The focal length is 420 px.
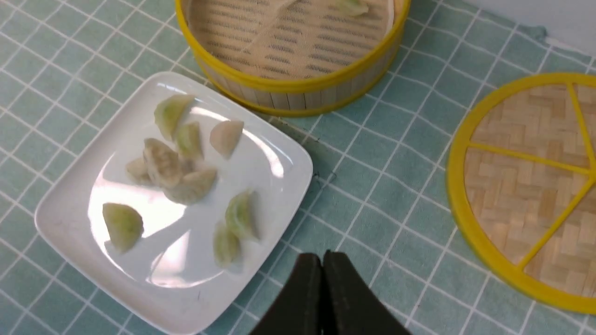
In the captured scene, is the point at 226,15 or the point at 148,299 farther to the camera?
the point at 226,15

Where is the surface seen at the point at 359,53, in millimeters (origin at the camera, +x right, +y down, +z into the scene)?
(59, -137, 476)

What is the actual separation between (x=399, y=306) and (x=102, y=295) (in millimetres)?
307

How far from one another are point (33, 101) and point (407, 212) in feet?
1.56

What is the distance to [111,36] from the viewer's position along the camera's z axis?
55.2 centimetres

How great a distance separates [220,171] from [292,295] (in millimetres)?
392

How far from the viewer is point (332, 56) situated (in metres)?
0.48

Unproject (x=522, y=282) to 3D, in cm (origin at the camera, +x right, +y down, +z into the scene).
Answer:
(20.3, 10.1, 40.0)

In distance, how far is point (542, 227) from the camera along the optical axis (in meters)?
0.41

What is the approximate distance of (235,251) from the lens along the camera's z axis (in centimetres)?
44.1

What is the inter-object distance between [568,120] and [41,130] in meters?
0.60

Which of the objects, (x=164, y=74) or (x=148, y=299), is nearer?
(x=148, y=299)

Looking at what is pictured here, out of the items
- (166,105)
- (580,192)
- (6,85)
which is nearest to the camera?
(580,192)

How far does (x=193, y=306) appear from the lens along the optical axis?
430mm

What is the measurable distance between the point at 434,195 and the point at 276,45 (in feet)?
0.80

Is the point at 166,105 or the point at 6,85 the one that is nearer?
the point at 166,105

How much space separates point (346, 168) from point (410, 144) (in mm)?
76

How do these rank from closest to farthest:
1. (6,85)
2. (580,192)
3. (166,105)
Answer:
1. (580,192)
2. (166,105)
3. (6,85)

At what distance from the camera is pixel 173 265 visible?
0.44 metres

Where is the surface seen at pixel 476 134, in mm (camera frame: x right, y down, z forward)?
(179, -43, 449)

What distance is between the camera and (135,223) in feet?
1.49

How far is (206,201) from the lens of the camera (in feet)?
1.51

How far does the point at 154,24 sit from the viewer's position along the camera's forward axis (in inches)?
21.73
